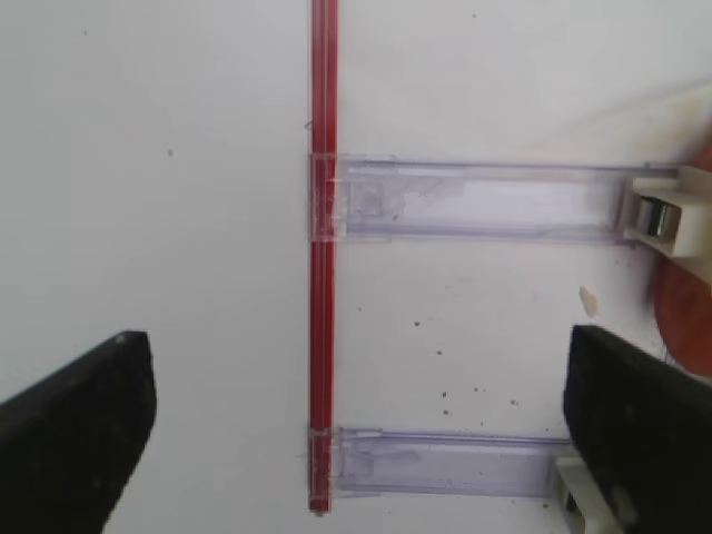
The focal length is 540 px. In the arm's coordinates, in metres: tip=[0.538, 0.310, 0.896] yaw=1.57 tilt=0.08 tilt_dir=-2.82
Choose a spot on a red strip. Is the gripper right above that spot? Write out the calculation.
Red strip: pixel (324, 256)
Going straight down, the gripper lands at: (363, 220)
Error right in the image ≈ -0.018 m
Error up in the image ≈ -0.017 m
Image right, in the arm's axes = (cos(yaw), sin(yaw)) = (cos(1.57), sin(1.57)) = (0.001, 1.000)
Image up, in the arm's axes = (-sin(yaw), cos(yaw)) = (-1.000, 0.001)
Move = error right * image right + error up * image up = -0.018 * (0.001, 1.000) + (-0.017) * (-1.000, 0.001) = (0.017, -0.018) m
Target = tip + move = (0.538, 0.310) + (0.017, -0.018) = (0.555, 0.292) m
Length of the move = sqrt(0.017^2 + (-0.018)^2) = 0.025 m
Lined up (within 0.02 m)? 0.025 >= 0.02, so no
